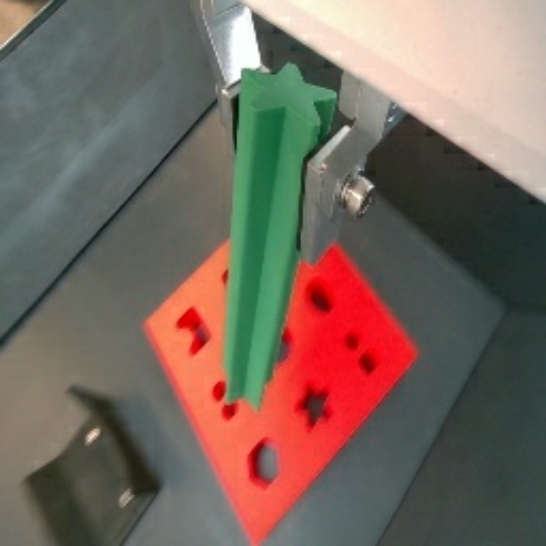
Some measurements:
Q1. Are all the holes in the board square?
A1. No, the holes have various shapes, including round ones and a star.

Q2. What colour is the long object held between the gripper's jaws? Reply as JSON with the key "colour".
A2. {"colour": "green"}

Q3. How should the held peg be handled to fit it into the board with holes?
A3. Keep a firm grip, line its points up with the star-shaped hole, and lower it gently without forcing it.

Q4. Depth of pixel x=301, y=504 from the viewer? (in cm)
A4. I'd say 38.1 cm.

